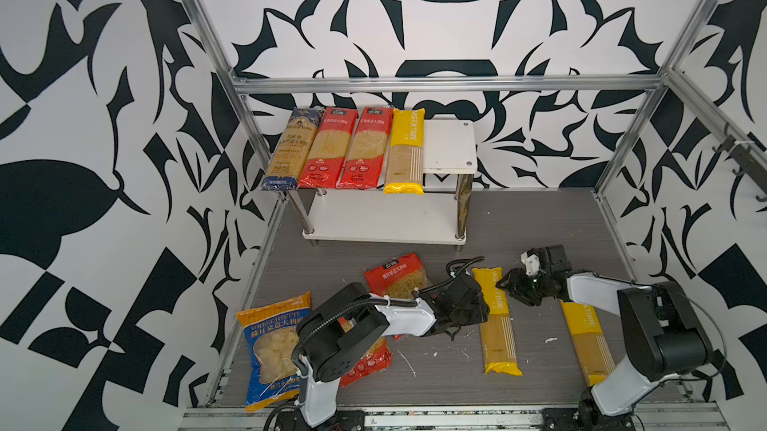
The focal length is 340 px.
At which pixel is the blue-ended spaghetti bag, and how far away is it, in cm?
(290, 153), 80.1 cm
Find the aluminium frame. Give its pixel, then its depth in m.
(247, 84), 0.946 m
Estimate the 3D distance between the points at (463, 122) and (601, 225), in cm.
63.9
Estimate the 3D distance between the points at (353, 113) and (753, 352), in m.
1.06
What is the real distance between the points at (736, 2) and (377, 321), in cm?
102.9
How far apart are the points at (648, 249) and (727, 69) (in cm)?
50.3
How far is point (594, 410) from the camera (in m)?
0.67
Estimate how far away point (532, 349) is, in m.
0.87
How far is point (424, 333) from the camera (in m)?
0.67
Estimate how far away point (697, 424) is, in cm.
77.1
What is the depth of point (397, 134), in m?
0.85
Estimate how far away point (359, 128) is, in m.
0.88
